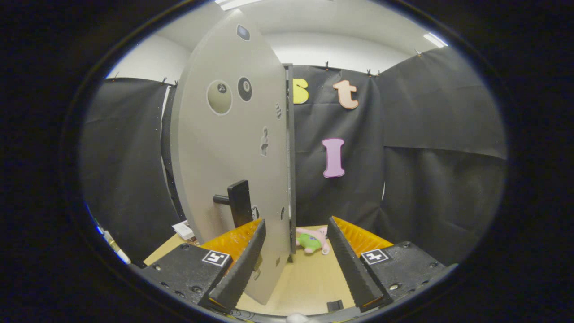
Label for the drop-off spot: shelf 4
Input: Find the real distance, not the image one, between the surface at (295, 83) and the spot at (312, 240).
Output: I get 1123 mm.
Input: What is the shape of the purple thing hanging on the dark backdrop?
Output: It is shaped like a capital letter I, with a bar at the top and bottom.
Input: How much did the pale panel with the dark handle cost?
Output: I can't tell from a photo.
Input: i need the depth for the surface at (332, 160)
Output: Estimated at 961 mm.
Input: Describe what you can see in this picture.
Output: A fisheye view shows two gripper fingers with orange parts in front of a large pale panel with a dark handle, with a pink and green item on a wooden surface and colourful letters on a black backdrop.
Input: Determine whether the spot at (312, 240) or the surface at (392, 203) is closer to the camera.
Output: The spot at (312, 240), it seems.
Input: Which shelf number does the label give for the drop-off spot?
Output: Shelf 4.
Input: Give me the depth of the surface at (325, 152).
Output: Roughly 958 mm.
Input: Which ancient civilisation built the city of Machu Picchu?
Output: Machu Picchu was built by the Inca.
